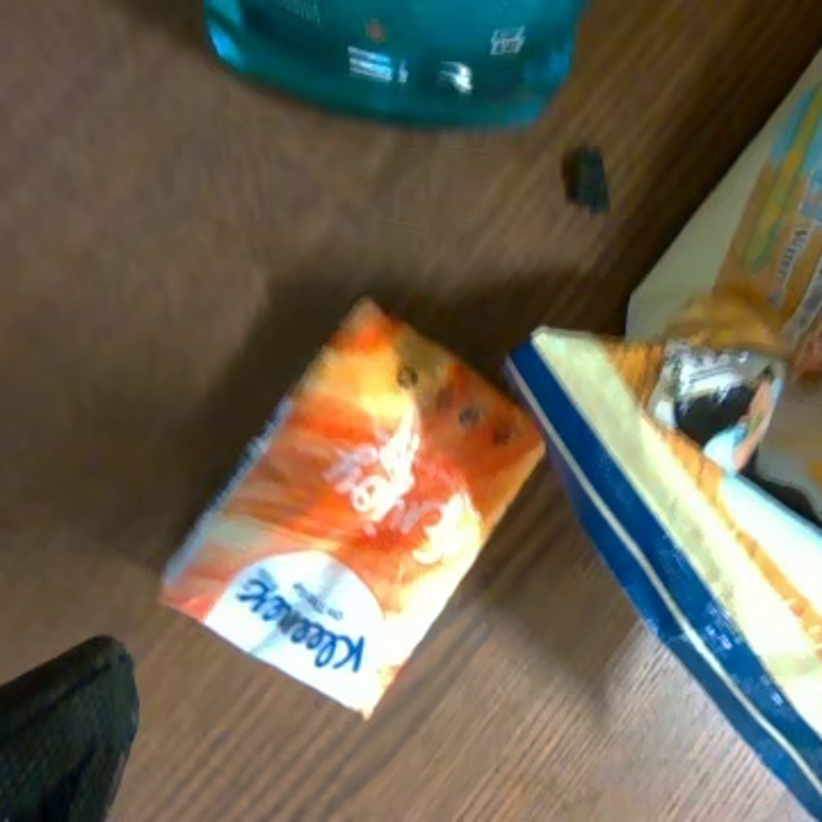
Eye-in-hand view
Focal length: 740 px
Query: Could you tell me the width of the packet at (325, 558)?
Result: Best guess: 0.049 m.
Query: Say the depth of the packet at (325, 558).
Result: About 0.142 m from the camera.
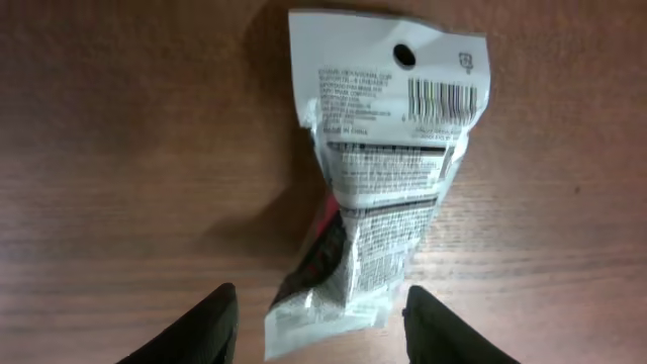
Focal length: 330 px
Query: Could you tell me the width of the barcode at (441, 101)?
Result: Best guess: 0.013 m.
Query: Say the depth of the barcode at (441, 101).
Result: About 0.106 m from the camera.
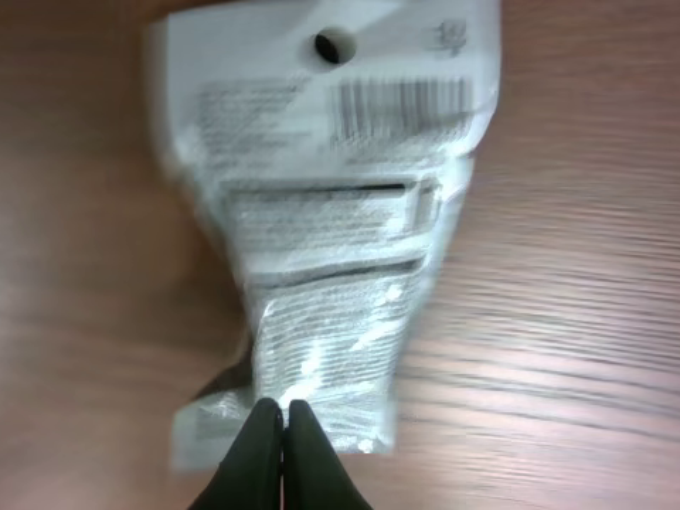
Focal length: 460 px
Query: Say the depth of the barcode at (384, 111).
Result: About 0.116 m from the camera.
